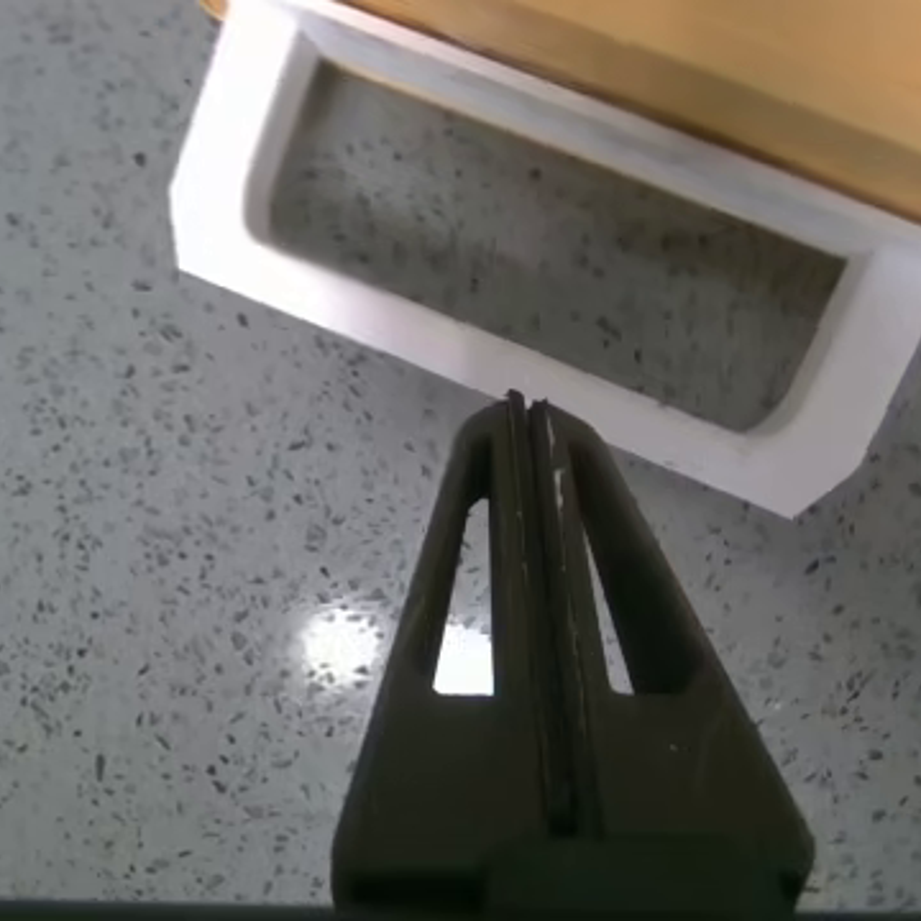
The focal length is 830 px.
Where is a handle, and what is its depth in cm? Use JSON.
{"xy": [776, 464], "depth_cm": 15.9}
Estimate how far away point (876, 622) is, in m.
0.202
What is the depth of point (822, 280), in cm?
19.4
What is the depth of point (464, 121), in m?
0.200
